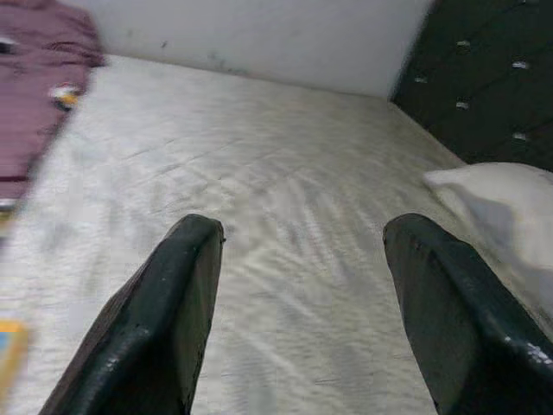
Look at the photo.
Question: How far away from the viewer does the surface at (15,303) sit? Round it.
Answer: Roughly 0.46 meters.

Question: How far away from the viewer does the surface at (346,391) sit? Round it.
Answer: Roughly 0.47 meters.

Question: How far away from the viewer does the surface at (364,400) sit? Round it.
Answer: Roughly 0.46 meters.

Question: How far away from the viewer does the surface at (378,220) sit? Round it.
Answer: Roughly 0.82 meters.

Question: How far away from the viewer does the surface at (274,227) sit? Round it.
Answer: Roughly 0.71 meters.

